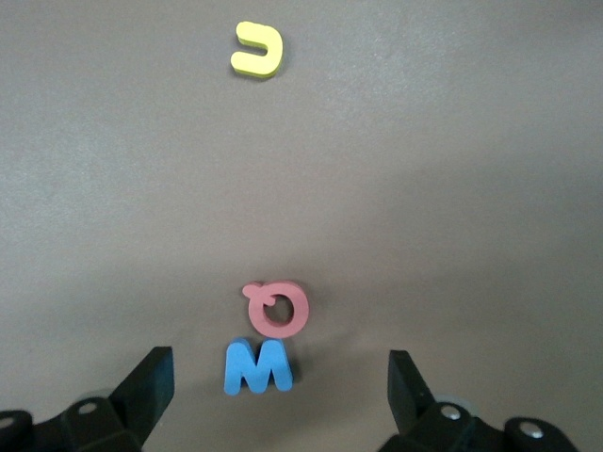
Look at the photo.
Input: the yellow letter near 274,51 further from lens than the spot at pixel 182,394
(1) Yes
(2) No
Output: 2
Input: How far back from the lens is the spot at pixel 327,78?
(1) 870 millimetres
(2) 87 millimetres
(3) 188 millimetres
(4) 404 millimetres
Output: 3
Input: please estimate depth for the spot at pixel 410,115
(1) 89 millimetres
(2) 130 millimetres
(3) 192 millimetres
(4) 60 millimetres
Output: 3
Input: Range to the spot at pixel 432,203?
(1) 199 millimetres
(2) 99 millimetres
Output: 1
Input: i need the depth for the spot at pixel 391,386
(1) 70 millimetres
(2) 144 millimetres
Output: 2
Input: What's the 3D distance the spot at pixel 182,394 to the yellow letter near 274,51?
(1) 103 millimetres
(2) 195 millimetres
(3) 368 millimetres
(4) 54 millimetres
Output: 2
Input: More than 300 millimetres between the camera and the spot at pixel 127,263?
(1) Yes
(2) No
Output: 2
